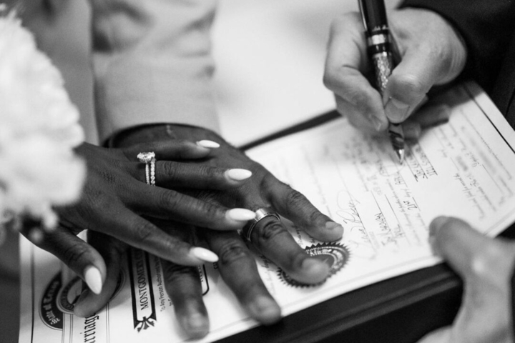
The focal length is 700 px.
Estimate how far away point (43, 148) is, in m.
0.374
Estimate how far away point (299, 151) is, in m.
0.519
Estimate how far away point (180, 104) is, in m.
0.537
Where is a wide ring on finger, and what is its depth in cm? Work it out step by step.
Position in the image: (259, 218)
Edge pixels: (246, 234), (271, 209)
Span in the image = √((271 - 246)² + (234 - 209)²) = 35 px
Physical span ≈ 2.3 cm
Distance from the camera = focal length · physical span / span in the image = 700 · 2.3 / 35 = 46.0 cm
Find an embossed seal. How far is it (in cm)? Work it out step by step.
Position in the image: (325, 255)
Edge pixels: (282, 281), (347, 248)
Span in the image = √((347 - 282)² + (281 - 248)²) = 73 px
Physical span ≈ 4.5 cm
Distance from the camera = focal length · physical span / span in the image = 700 · 4.5 / 73 = 43.2 cm
